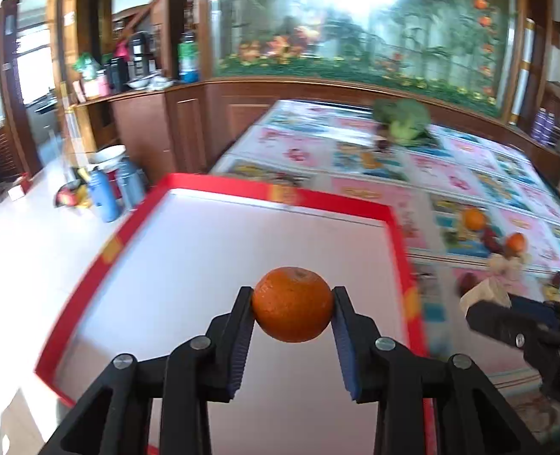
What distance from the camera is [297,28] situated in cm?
103.1

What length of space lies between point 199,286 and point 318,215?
0.144m

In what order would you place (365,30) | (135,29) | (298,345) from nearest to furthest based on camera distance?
(298,345) < (365,30) < (135,29)

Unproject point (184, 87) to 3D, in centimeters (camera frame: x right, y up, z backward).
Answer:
(-51.7, 74.0, -118.9)

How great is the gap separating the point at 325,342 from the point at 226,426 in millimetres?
89

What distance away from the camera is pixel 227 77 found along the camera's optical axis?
4.007ft

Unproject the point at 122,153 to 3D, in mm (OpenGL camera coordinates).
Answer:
(-1016, 471, -1413)

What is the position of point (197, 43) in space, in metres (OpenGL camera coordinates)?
(-0.442, 0.963, -1.077)

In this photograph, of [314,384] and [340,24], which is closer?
[314,384]

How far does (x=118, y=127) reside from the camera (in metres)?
1.303

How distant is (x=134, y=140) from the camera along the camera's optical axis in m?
1.350

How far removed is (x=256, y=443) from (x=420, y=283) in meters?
0.192

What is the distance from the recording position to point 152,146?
1.361 m

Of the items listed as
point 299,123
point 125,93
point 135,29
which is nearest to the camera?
point 299,123

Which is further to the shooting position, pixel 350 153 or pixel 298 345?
pixel 350 153

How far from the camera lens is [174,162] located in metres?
1.421

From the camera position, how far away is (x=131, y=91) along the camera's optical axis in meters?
1.137

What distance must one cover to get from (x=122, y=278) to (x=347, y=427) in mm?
207

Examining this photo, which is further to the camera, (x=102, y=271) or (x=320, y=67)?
(x=320, y=67)

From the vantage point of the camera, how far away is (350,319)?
3.21 inches

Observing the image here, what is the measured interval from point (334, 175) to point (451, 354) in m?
0.274

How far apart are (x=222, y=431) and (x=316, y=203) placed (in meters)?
0.225

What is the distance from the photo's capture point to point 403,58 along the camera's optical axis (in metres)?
1.041
